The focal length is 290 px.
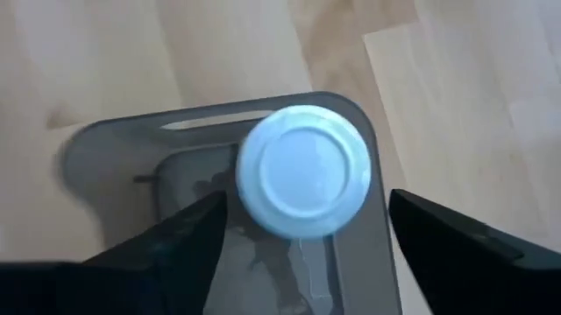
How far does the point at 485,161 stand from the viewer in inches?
8.49

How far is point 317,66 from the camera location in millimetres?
212

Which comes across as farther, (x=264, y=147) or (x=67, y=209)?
(x=67, y=209)

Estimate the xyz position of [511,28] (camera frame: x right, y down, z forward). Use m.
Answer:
(0.181, -0.101, 0.222)

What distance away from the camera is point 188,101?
20.6 centimetres

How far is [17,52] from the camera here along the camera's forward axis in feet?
0.658

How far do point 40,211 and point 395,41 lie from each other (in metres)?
0.284

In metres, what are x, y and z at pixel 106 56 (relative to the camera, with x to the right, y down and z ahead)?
(-0.125, -0.073, 0.204)

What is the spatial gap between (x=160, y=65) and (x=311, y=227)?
0.571 ft

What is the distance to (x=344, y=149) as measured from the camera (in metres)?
0.094

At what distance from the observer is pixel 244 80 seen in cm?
20.9

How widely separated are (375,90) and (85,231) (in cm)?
23.1

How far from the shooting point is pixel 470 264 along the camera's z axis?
0.067m

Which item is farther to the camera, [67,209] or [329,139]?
[67,209]

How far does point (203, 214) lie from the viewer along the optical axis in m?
0.083

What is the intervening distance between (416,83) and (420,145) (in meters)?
0.047

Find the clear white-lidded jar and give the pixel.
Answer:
(303, 171)
